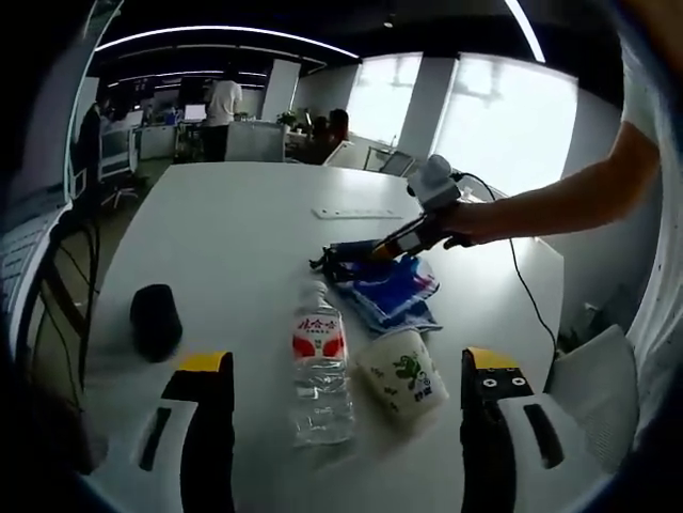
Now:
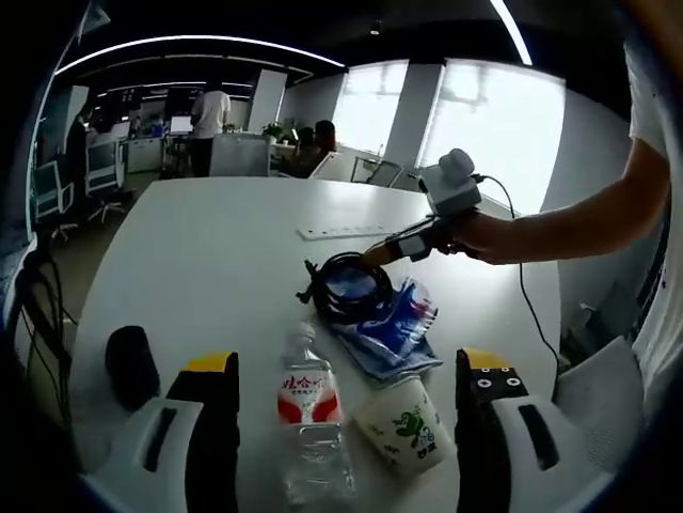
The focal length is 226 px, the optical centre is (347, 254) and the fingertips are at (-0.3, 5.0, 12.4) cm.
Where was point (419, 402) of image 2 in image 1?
[417, 350]
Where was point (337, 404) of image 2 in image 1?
[344, 347]
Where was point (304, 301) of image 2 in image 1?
[315, 267]
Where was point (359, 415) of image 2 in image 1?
[362, 356]
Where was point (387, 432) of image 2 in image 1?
[388, 373]
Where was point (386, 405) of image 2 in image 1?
[387, 349]
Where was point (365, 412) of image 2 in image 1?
[368, 353]
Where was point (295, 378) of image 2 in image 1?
[309, 320]
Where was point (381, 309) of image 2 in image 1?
[384, 273]
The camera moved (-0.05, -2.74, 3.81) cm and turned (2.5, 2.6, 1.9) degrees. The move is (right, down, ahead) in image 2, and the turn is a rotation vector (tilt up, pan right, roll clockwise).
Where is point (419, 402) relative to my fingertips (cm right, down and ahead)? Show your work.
Same point in image 1: (417, 350)
Lens distortion: too large to triangulate
Depth ≈ 14.8 cm
Right of the camera ≈ 5.9 cm
Down from the camera ≈ 12.0 cm
Offset = (right, down, depth) − fingertips = (5.9, 12.0, 14.8) − (-0.3, 5.0, 12.4) = (6.2, 7.0, 2.4) cm
If I closed now, would that point be between the fingertips? no
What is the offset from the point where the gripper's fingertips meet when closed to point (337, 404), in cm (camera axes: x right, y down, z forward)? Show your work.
Same point in image 1: (344, 347)
Lens distortion: too large to triangulate
Depth ≈ 14.8 cm
Right of the camera ≈ -0.7 cm
Down from the camera ≈ 11.7 cm
Offset = (right, down, depth) − fingertips = (-0.7, 11.7, 14.8) − (-0.3, 5.0, 12.4) = (-0.4, 6.7, 2.4) cm
If I closed now, would that point be between the fingertips? no
